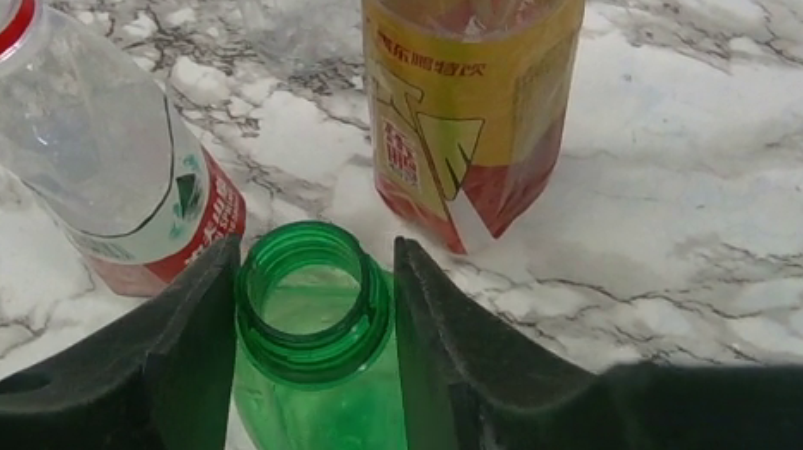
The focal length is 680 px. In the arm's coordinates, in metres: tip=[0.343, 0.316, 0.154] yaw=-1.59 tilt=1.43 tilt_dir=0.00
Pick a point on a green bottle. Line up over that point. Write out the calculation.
Green bottle: pixel (317, 370)
Going straight down, the gripper lands at: (321, 258)
Offset right in the picture ≈ 0.000 m
Offset up in the picture ≈ -0.026 m
Picture right, in the arm's axes = (cos(yaw), sin(yaw)) = (cos(-1.59), sin(-1.59)) = (-0.019, -1.000)
Picture up, in the arm's axes = (-sin(yaw), cos(yaw)) = (1.000, -0.019)
Move = offset right × picture right + offset up × picture up = 0.000 × (-0.019, -1.000) + (-0.026) × (1.000, -0.019) = (-0.026, 0.000) m
Target = tip + move = (0.343, 0.316) + (-0.026, 0.000) = (0.317, 0.316) m
Distance to move = √((-0.026)² + 0.000²) = 0.026 m
Lined up before moving (within 0.02 m)? 0.026 ≥ 0.02, so no
